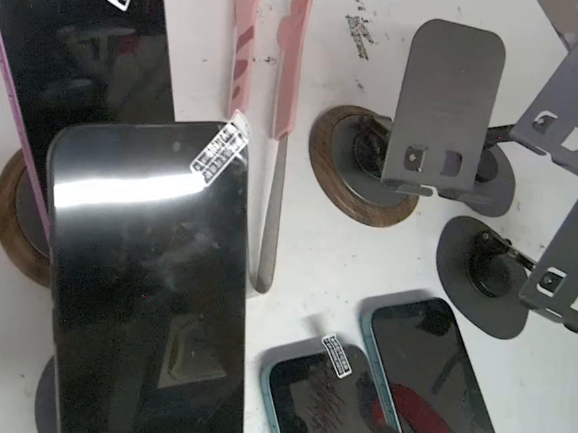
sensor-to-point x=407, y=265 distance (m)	0.366
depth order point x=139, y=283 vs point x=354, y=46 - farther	point x=354, y=46
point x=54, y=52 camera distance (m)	0.144
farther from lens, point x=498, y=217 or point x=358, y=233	point x=498, y=217
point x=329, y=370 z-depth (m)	0.288
